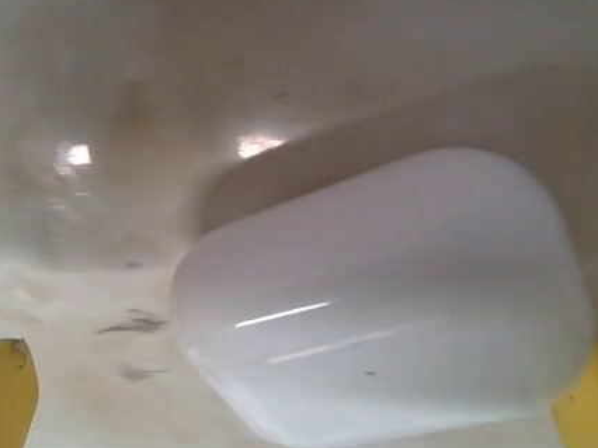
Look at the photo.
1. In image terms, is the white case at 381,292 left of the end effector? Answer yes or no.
no
